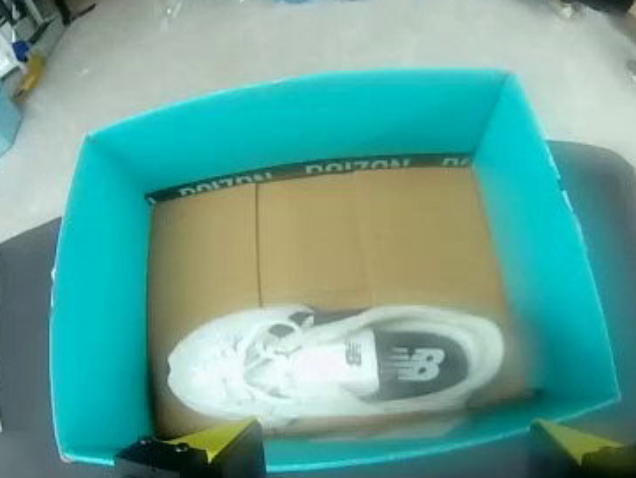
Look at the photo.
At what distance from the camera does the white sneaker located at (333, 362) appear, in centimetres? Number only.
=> 27.6
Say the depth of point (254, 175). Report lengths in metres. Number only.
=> 0.418
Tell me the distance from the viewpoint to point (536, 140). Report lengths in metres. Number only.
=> 0.257
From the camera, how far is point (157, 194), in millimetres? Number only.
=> 419
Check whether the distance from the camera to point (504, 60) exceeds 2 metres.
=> No.
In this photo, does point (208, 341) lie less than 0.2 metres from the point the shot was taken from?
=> No.
